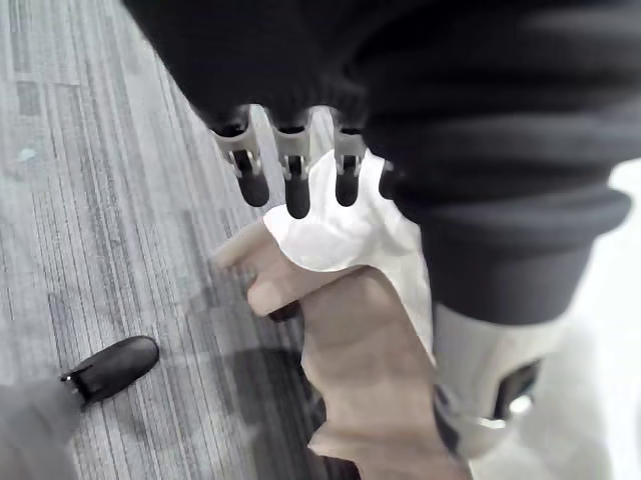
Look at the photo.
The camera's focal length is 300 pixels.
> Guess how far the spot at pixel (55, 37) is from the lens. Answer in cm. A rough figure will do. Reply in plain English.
Relative to the camera, the spot at pixel (55, 37) sits at a depth of 59 centimetres.
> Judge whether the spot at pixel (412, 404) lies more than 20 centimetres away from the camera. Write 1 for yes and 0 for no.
1
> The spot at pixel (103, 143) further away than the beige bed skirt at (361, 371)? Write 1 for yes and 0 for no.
1
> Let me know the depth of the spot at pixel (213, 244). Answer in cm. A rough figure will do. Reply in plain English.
From the viewpoint of this photo, the spot at pixel (213, 244) is 64 centimetres away.
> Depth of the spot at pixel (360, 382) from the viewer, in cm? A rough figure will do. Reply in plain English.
The depth of the spot at pixel (360, 382) is 35 centimetres.
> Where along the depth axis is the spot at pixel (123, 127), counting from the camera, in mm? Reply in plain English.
The z-distance from the camera to the spot at pixel (123, 127) is 609 millimetres.
